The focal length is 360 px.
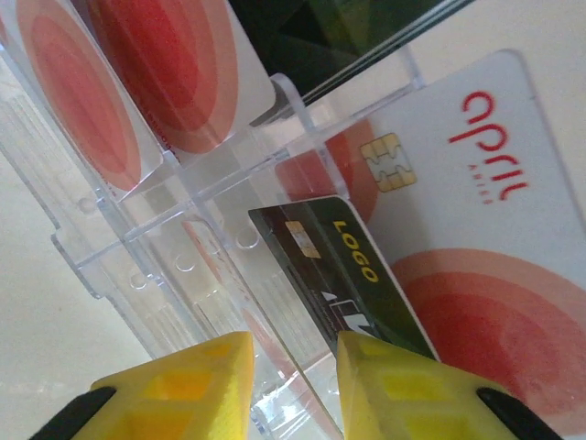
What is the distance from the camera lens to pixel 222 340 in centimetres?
8.5

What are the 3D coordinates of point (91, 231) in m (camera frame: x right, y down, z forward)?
(-0.081, 0.005, 0.145)

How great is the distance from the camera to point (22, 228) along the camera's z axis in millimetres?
140

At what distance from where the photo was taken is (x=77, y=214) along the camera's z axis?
143 mm

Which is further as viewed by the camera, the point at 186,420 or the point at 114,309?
the point at 114,309

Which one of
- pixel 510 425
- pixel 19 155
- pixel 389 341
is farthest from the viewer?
pixel 19 155

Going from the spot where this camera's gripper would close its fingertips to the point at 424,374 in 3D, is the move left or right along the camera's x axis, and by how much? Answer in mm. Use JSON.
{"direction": "right", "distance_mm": 25}

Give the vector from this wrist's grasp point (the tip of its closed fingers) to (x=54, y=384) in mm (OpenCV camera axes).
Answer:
(-101, 36, 56)

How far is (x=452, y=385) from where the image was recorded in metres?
0.066

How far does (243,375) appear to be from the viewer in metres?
0.079

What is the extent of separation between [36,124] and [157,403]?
127 mm

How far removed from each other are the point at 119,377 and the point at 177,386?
0.038ft

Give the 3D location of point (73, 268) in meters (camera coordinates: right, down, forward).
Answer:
(-0.089, 0.020, 0.146)

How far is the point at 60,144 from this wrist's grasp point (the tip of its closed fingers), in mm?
120

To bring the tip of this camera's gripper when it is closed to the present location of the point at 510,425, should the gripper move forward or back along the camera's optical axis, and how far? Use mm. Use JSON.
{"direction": "back", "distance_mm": 39}

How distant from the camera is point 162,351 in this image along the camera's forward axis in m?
0.157

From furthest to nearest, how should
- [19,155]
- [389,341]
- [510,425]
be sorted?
[19,155] → [389,341] → [510,425]

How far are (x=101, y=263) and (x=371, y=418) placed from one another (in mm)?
127

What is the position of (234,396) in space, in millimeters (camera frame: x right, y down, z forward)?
(-11, 34, 70)

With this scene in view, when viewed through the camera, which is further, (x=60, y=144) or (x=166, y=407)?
(x=60, y=144)

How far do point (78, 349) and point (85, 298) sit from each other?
2.3cm

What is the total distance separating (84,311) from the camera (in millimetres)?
149

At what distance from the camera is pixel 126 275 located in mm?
149

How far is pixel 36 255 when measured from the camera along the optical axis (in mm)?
143

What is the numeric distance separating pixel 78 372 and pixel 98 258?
0.167 ft

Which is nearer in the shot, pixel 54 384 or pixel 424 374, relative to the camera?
pixel 424 374
